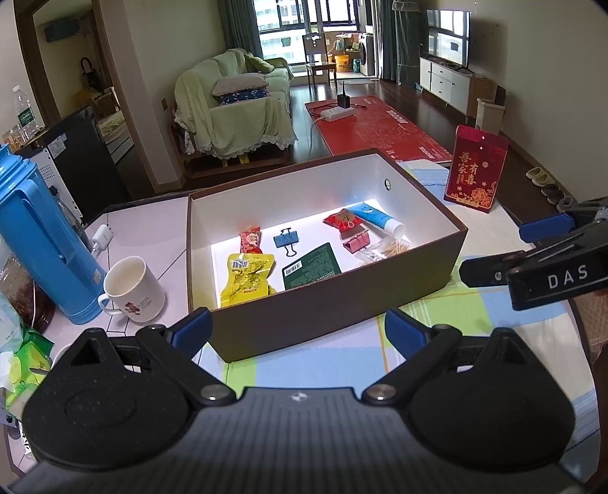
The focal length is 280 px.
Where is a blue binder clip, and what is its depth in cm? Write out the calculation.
Pixel: (287, 241)
Endpoints: (276, 245), (298, 240)
Span in pixels = √((298 − 276)² + (245 − 240)²) = 23 px
Actual span ≈ 4.0 cm
Distance from the camera = focal length × actual span / span in pixels = 280 × 4.0 / 23 = 48.7 cm
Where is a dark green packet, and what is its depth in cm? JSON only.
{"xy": [311, 266], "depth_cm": 41.8}
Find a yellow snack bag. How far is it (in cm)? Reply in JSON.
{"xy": [249, 279], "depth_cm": 42.0}
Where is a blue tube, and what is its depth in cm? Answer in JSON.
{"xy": [376, 218], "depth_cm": 46.8}
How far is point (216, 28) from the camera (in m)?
3.056
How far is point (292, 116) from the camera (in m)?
3.052
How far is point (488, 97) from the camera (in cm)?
229.9
